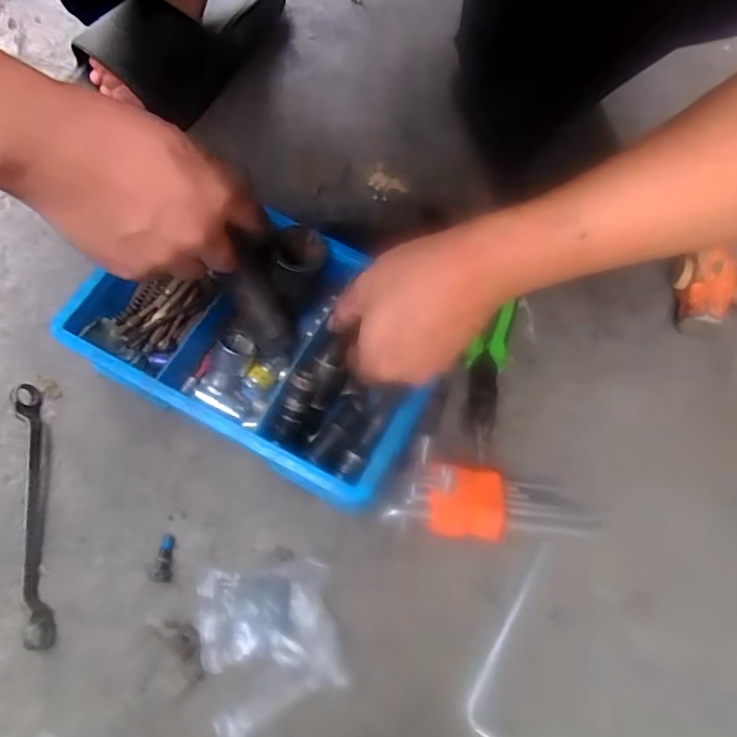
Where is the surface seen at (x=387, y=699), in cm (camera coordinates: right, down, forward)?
(1.3, 22.4, 36.7)

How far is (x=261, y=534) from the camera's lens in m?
0.41

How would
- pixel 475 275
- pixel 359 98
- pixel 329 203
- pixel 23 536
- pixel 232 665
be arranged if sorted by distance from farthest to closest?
pixel 359 98 → pixel 329 203 → pixel 23 536 → pixel 232 665 → pixel 475 275

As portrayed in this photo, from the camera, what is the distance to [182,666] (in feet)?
1.23

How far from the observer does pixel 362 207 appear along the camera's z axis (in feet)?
1.68

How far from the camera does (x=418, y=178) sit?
0.52 metres

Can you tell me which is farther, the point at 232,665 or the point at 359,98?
the point at 359,98

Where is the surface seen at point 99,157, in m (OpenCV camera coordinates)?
(-0.135, -0.106, 0.271)

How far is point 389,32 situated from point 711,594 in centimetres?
61.2

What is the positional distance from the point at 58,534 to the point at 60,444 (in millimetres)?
70

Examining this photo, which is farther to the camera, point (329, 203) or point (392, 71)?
point (392, 71)

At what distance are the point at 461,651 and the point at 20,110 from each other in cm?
40.8

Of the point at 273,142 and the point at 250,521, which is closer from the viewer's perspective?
the point at 250,521

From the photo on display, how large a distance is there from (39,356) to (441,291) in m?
0.35

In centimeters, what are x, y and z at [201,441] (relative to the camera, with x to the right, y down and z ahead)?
(-13.4, 5.8, 43.6)

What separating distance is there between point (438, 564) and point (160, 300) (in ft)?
0.99

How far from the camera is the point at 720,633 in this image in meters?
0.38

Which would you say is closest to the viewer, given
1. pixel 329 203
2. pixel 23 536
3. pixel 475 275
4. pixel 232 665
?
pixel 475 275

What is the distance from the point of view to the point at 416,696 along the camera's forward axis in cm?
36.9

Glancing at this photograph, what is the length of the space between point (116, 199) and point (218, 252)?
0.212 ft

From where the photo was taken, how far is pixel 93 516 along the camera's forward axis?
0.41m

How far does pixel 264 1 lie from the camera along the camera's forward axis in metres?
0.56

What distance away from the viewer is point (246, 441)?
0.37 m
